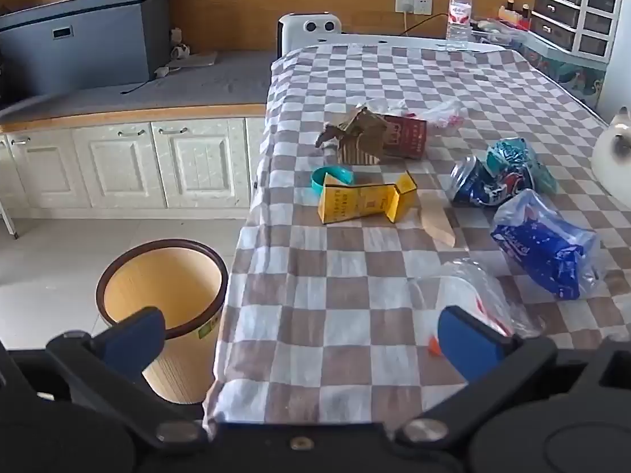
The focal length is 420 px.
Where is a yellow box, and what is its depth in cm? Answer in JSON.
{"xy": [341, 202], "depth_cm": 44.4}
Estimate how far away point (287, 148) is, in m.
0.610
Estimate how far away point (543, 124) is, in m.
0.709
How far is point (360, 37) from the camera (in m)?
1.221
